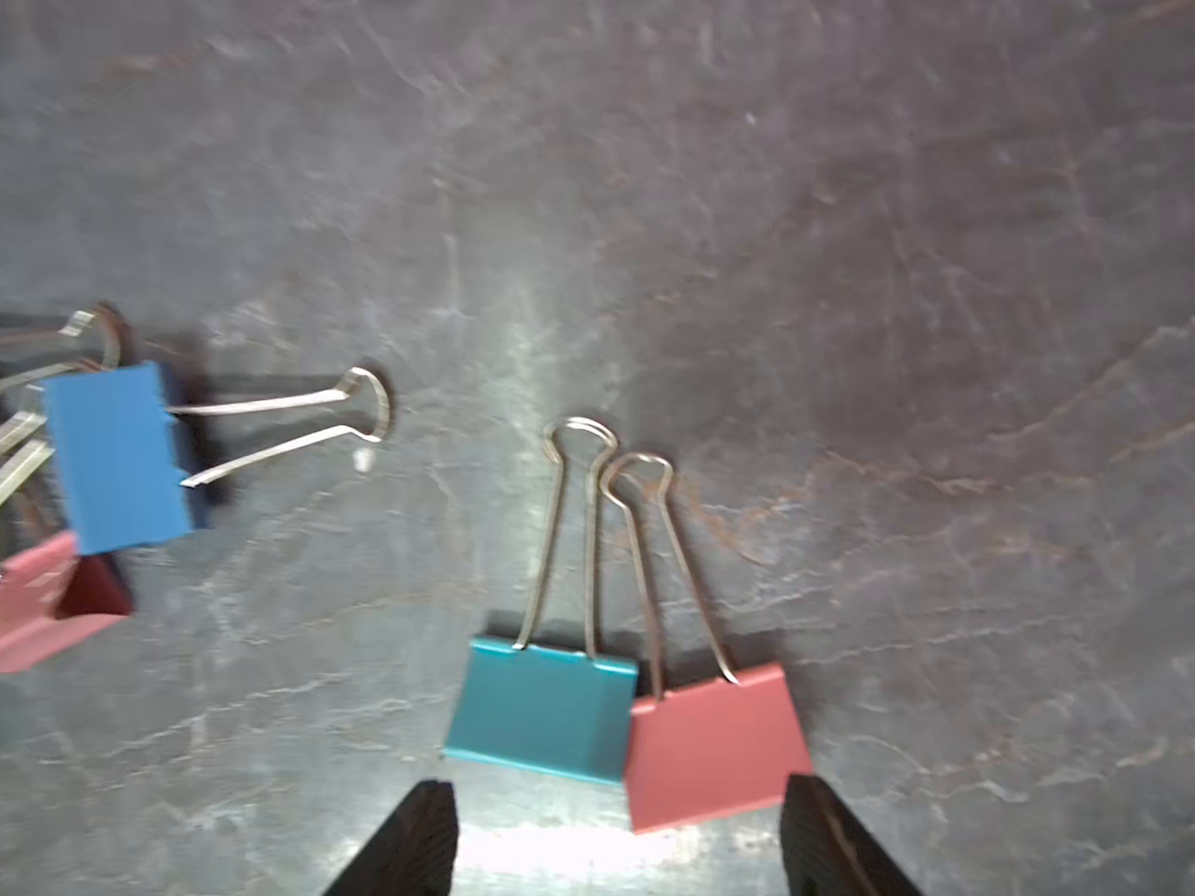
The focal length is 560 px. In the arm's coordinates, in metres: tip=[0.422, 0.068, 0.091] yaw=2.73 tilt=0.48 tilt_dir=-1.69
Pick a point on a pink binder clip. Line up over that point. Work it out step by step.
Pink binder clip: pixel (718, 752)
Where the gripper would land: (651, 673)
Offset right in the image: about 0.021 m
Offset up in the image: about -0.017 m
Image right, in the arm's axes = (cos(yaw), sin(yaw)) = (cos(2.73), sin(2.73)) = (-0.916, 0.400)
Image up, in the arm's axes = (-sin(yaw), cos(yaw)) = (-0.400, -0.916)
Move = offset right * image right + offset up * image up = 0.021 * (-0.916, 0.400) + (-0.017) * (-0.400, -0.916) = (-0.012, 0.024) m
Goal = tip + move = (0.422, 0.068) + (-0.012, 0.024) = (0.410, 0.092) m
Length of the move = sqrt((-0.012)^2 + 0.024^2) = 0.027 m
Lined up already (within 0.02 m)? 0.027 >= 0.02, so no
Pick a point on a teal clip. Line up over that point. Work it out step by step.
Teal clip: pixel (545, 703)
Where the gripper would land: (651, 673)
Offset right in the image: about -0.030 m
Offset up in the image: about -0.008 m
Image right, in the arm's axes = (cos(yaw), sin(yaw)) = (cos(2.73), sin(2.73)) = (-0.916, 0.400)
Image up, in the arm's axes = (-sin(yaw), cos(yaw)) = (-0.400, -0.916)
Move = offset right * image right + offset up * image up = -0.030 * (-0.916, 0.400) + (-0.008) * (-0.400, -0.916) = (0.031, -0.005) m
Goal = tip + move = (0.422, 0.068) + (0.031, -0.005) = (0.453, 0.063) m
Length of the move = sqrt(0.031^2 + (-0.005)^2) = 0.031 m
Lined up already (within 0.02 m)? 0.031 >= 0.02, so no
